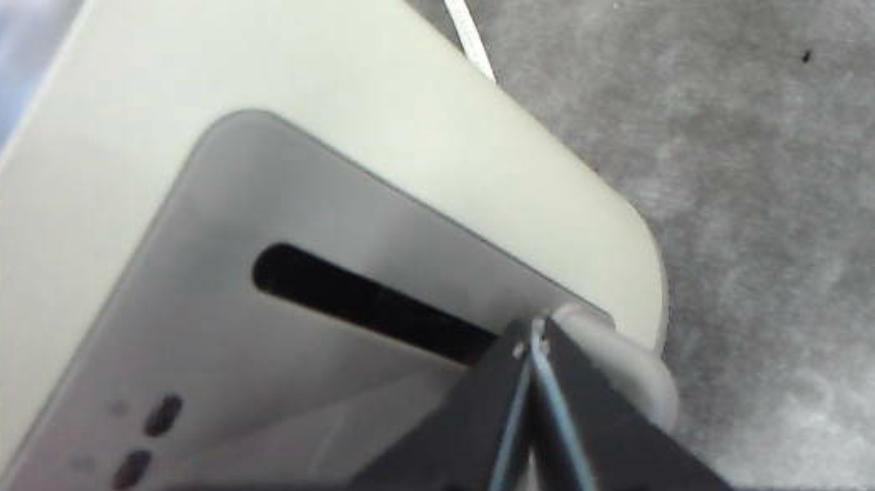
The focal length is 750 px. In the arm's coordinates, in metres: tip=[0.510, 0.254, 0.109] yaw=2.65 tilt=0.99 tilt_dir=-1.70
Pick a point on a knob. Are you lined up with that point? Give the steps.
Knob: pixel (634, 375)
Where the gripper would land if it went straight down: (691, 466)
Error right in the image ≈ 0.006 m, after correcting for the viewing angle (in raw pixels, the point is left of the landing spot)
Error up in the image ≈ 0.008 m
Image right, in the arm's axes = (cos(yaw), sin(yaw)) = (cos(2.65), sin(2.65)) = (-0.882, 0.472)
Image up, in the arm's axes = (-sin(yaw), cos(yaw)) = (-0.472, -0.882)
Move = error right × image right + error up × image up = 0.006 × (-0.882, 0.472) + 0.008 × (-0.472, -0.882) = (-0.009, -0.004) m
New position = tip + move = (0.510, 0.254) + (-0.009, -0.004) = (0.501, 0.250) m
Distance to move = √((-0.009)² + (-0.004)²) = 0.010 m
Lined up (within 0.02 m)? 0.010 < 0.02, so yes
